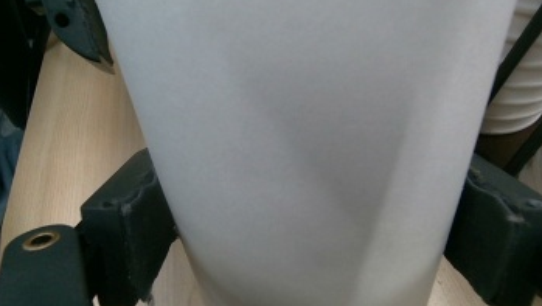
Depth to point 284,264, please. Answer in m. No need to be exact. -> 0.06m
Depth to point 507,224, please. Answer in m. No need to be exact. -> 0.06m
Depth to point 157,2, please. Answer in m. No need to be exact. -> 0.04m
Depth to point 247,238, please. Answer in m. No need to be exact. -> 0.06m
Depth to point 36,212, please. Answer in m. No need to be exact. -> 0.23m
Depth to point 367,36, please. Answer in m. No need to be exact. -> 0.04m
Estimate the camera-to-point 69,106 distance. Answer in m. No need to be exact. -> 0.28m
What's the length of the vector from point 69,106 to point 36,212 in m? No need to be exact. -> 0.10m
